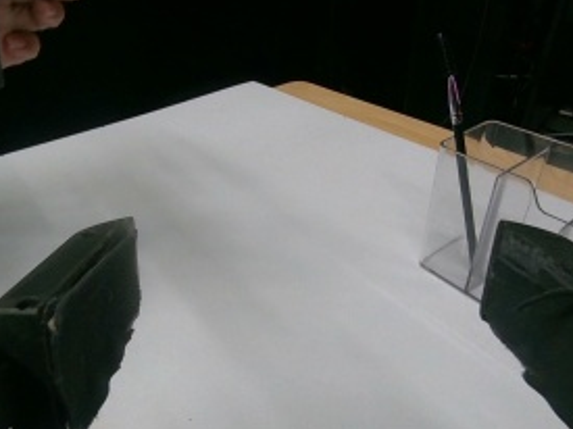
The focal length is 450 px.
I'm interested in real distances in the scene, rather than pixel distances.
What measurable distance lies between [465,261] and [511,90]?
1.62 m

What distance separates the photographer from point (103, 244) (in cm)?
8.3

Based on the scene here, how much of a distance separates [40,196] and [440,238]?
14.96 inches

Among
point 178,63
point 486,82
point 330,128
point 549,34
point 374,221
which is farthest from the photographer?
point 486,82

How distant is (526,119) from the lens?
1600 mm

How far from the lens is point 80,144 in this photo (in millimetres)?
544

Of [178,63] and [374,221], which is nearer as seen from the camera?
[374,221]

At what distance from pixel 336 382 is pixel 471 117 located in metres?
1.54

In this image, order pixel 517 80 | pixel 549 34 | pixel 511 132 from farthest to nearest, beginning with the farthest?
pixel 517 80, pixel 549 34, pixel 511 132

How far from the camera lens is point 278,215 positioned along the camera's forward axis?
16.13 inches

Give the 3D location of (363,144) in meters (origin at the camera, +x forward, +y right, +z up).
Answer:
(0.521, 0.087, 0.079)

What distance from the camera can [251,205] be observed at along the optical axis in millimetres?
425

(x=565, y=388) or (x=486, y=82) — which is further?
(x=486, y=82)

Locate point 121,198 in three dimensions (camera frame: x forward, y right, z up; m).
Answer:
(0.440, -0.163, 0.015)

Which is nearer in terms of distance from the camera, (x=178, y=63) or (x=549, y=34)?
(x=178, y=63)

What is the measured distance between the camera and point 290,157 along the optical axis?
19.74 inches

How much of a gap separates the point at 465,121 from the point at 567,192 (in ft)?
4.73

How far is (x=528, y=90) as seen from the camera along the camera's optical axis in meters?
1.53

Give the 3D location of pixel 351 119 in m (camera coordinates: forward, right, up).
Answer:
(0.580, 0.081, 0.120)

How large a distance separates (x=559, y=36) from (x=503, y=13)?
0.18m

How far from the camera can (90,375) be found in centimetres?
7.4

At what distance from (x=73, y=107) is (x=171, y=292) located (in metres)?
1.02

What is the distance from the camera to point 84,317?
0.07 metres
